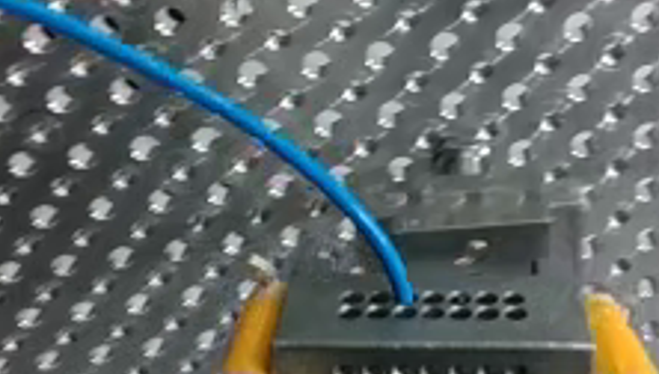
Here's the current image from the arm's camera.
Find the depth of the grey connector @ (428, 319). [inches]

4.6 inches

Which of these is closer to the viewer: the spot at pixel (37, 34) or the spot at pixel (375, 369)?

The spot at pixel (375, 369)

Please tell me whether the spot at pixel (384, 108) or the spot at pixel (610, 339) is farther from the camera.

The spot at pixel (384, 108)

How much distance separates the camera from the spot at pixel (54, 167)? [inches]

11.9 inches

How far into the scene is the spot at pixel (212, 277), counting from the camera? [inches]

12.6 inches

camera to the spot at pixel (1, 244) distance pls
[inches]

12.6 inches

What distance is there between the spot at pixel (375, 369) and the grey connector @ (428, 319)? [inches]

0.4 inches

